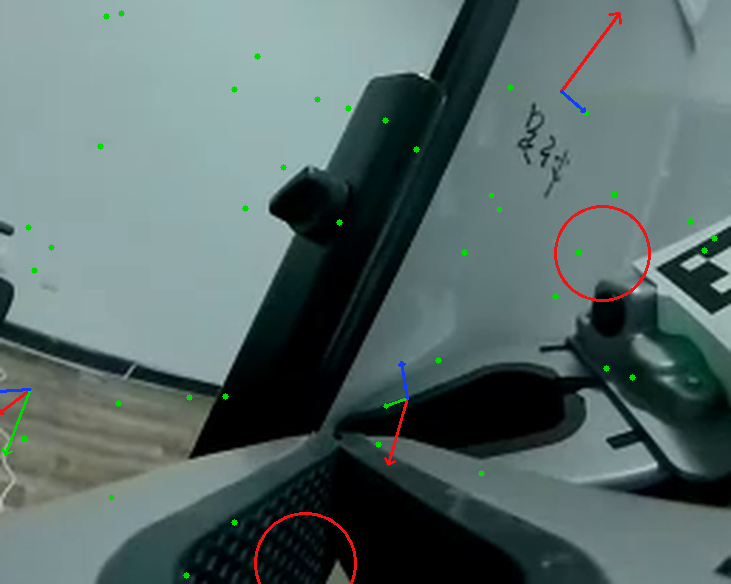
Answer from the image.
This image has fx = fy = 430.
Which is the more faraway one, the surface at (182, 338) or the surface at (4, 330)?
The surface at (182, 338).

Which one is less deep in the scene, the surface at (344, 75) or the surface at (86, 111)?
The surface at (86, 111).

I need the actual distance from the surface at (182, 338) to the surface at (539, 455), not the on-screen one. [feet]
7.6 ft.

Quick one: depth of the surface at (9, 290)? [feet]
4.1 ft.

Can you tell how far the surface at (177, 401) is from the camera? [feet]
7.1 ft.

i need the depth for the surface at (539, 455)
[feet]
0.4 ft.

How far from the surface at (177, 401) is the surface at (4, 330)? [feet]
3.1 ft.

